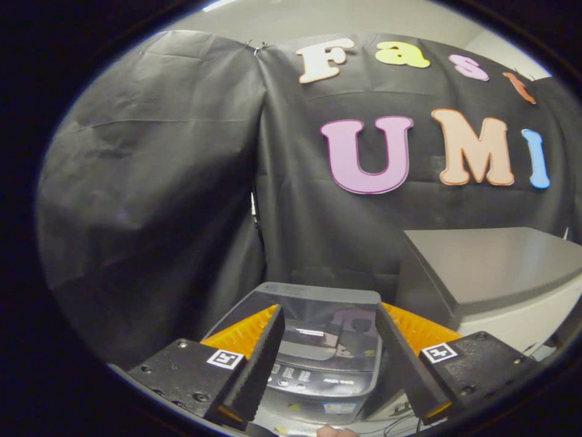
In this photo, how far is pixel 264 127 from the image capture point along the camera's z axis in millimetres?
621

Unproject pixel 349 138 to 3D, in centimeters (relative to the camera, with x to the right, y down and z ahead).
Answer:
(17.9, -30.3, 58.2)

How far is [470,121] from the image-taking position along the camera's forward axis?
356mm

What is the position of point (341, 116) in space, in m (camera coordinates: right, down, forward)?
(0.150, -0.398, 0.576)

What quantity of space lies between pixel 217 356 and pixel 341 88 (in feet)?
2.602

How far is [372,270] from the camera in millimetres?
627

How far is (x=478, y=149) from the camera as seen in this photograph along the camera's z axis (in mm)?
365

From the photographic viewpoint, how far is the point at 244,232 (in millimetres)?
651

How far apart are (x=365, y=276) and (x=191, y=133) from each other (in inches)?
30.22

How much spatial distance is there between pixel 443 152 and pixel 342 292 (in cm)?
56.1

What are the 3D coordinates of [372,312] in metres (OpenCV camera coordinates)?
(0.180, 0.251, 0.384)

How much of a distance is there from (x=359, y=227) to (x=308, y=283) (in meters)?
0.305

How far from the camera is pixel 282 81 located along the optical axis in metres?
0.605

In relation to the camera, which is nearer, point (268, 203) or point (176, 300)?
point (176, 300)

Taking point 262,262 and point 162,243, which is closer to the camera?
point 162,243

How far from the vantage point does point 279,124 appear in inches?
25.24

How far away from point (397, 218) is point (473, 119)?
499 millimetres

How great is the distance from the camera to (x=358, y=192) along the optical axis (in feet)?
2.015

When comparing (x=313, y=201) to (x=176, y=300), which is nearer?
(x=176, y=300)

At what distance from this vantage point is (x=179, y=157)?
43.5 centimetres

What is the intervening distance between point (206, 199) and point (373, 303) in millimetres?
528
